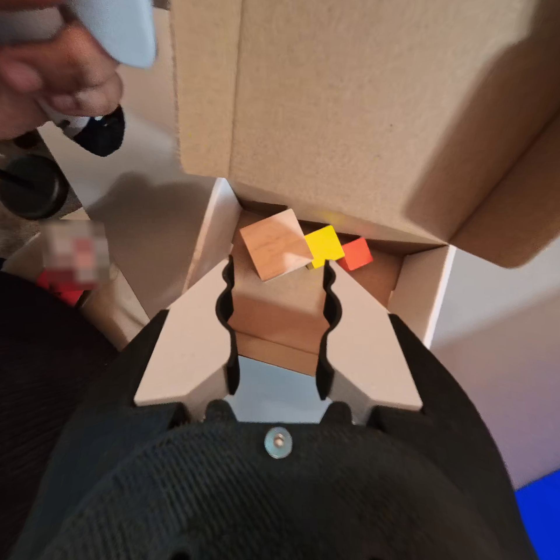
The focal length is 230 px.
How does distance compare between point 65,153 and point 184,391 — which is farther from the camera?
point 65,153

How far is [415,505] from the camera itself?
1.64 inches

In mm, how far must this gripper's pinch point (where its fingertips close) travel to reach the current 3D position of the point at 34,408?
220

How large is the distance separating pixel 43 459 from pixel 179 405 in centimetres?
20.4

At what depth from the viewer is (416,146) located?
0.113 metres

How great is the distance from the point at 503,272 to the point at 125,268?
322mm

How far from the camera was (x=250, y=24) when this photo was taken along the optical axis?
9.2cm

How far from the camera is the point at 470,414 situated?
0.059 metres

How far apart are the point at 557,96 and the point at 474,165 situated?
32mm

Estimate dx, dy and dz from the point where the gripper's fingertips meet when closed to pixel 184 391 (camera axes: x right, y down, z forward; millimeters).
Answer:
(-26, 45, -89)

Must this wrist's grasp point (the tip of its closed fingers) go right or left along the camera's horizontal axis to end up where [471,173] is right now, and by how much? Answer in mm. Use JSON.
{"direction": "right", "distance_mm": 94}

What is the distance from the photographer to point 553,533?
161mm

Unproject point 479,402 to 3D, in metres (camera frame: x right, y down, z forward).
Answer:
(0.169, 0.103, 0.199)

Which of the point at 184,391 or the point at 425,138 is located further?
the point at 425,138

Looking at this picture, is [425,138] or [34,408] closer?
[425,138]

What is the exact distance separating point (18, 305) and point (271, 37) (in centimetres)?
30.6

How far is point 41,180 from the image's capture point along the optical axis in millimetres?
851

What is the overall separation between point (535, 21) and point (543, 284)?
0.205 m

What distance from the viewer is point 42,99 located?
115 millimetres

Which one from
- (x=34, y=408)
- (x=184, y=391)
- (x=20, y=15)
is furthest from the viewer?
(x=34, y=408)

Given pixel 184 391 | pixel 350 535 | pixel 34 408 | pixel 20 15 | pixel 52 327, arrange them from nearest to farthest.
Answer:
pixel 350 535, pixel 184 391, pixel 20 15, pixel 34 408, pixel 52 327

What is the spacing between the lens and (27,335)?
0.691 feet

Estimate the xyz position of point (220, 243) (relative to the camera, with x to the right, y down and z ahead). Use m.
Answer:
(-0.042, -0.025, 0.166)

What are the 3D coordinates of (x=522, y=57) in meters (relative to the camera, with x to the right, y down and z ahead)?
(0.093, -0.086, 0.090)

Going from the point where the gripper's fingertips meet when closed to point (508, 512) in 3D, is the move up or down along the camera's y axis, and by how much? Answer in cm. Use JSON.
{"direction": "down", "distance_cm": 5.8}

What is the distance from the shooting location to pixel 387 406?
0.200 feet
